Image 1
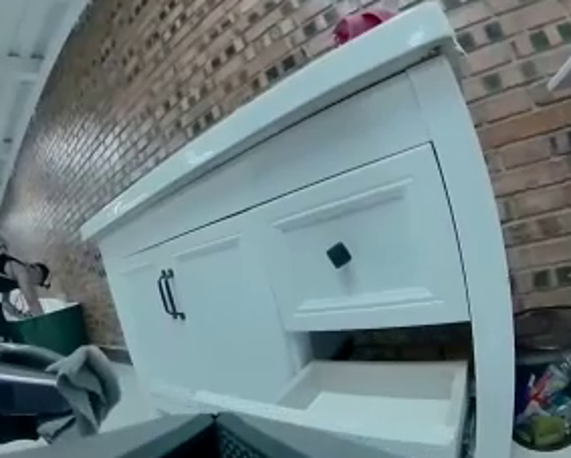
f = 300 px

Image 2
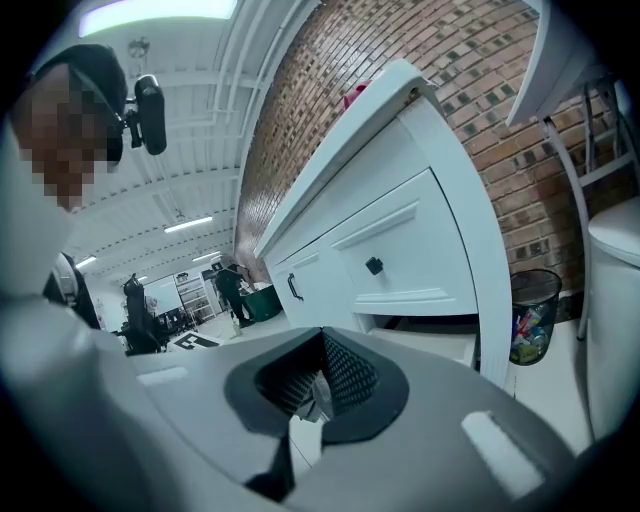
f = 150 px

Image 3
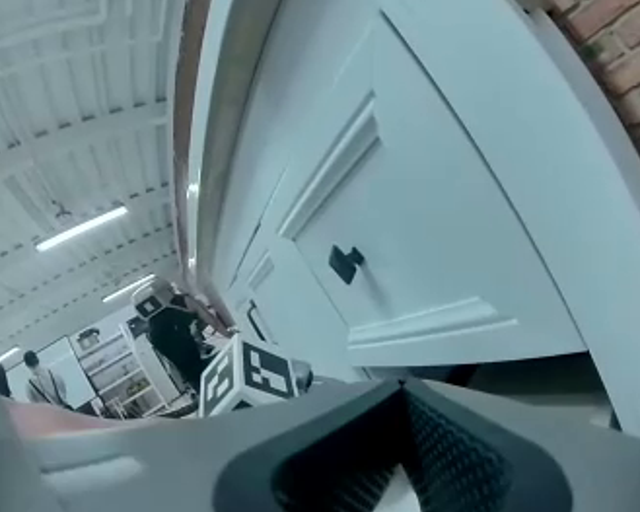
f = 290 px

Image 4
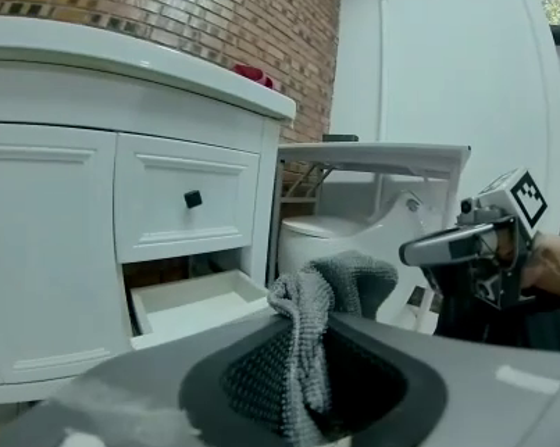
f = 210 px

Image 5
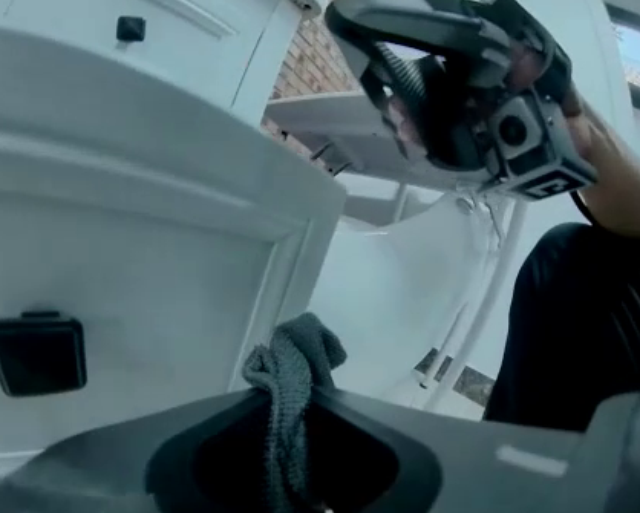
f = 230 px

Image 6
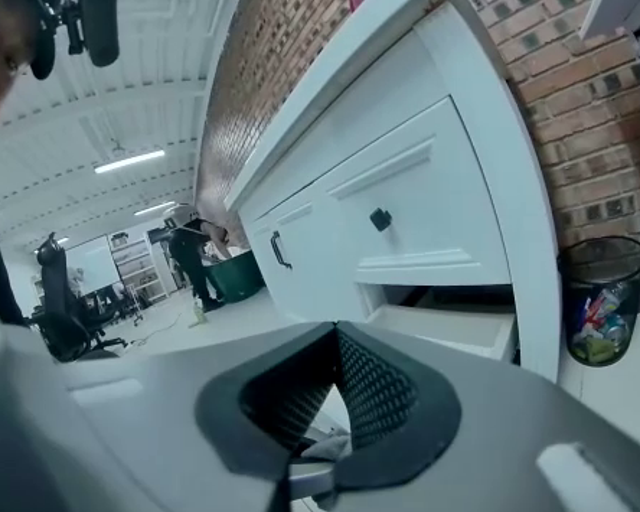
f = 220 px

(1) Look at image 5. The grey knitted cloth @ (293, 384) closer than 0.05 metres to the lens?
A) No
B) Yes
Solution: A) No
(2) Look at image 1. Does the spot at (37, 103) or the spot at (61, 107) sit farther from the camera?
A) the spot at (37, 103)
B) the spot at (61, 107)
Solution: A) the spot at (37, 103)
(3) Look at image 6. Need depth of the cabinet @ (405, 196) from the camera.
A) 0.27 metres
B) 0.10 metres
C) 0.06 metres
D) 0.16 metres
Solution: A) 0.27 metres
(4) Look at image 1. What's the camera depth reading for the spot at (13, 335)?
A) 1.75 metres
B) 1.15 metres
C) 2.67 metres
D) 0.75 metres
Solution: A) 1.75 metres
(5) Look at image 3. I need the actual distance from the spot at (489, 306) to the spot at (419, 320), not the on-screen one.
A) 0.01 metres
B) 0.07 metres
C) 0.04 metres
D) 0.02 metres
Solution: B) 0.07 metres
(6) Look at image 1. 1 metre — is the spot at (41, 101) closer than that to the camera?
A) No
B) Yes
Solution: A) No
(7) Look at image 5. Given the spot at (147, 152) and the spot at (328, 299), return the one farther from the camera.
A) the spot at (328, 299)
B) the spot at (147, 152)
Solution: A) the spot at (328, 299)
